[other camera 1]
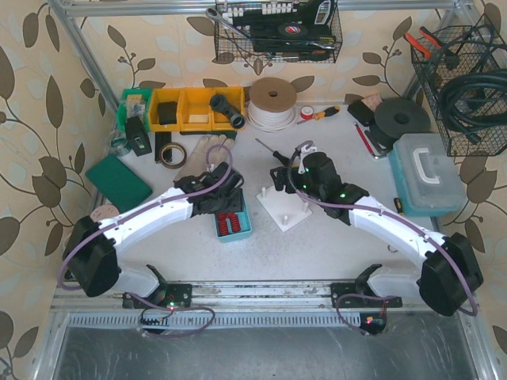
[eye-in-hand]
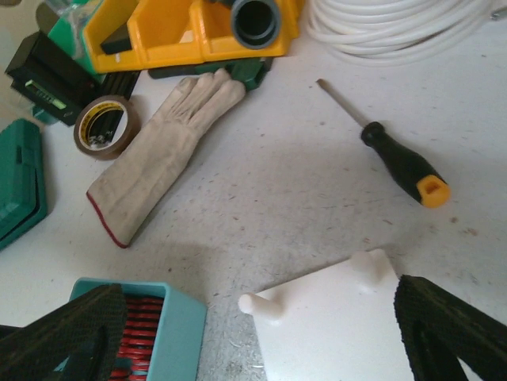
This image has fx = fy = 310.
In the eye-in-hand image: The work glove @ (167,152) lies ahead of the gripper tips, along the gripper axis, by 0.277 meters.
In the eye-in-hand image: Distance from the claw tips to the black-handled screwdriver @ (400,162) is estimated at 0.212 meters.
